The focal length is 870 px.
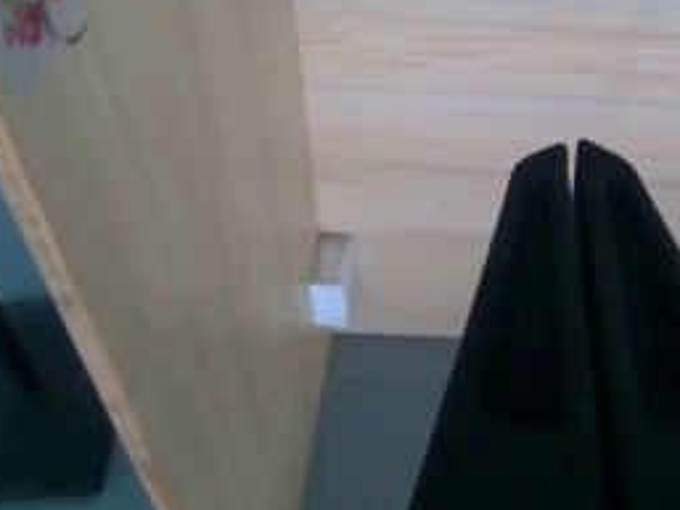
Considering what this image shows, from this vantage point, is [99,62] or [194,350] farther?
[194,350]

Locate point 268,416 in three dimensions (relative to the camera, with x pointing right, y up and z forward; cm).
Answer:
(-5.9, -14.6, 84.2)

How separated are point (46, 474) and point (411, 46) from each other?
0.613 metres

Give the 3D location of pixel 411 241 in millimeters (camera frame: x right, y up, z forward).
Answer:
(86, 14, 1046)

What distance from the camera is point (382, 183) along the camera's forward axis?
3.212 ft

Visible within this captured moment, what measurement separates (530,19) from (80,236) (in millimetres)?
519

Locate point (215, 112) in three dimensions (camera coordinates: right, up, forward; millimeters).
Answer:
(-79, 94, 609)

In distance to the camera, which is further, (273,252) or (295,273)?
(295,273)

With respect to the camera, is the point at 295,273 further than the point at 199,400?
Yes

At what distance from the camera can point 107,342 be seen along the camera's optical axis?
46.5 centimetres

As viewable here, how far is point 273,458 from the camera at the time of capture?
88.5 cm

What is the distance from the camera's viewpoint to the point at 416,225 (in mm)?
1025

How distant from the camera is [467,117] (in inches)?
35.28

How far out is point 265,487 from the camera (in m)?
0.852

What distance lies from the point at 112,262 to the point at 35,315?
0.762 meters

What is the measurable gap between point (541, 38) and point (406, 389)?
1.640 ft

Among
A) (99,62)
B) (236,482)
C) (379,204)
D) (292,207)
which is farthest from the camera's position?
(379,204)

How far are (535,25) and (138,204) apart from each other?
46.3cm

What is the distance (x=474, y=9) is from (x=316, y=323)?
0.423 m

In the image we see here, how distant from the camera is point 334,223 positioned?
1035mm

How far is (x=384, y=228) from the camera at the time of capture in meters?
1.035

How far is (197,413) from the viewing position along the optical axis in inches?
24.39

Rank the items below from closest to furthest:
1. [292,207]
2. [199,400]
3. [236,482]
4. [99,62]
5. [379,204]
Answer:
[99,62] < [199,400] < [236,482] < [292,207] < [379,204]
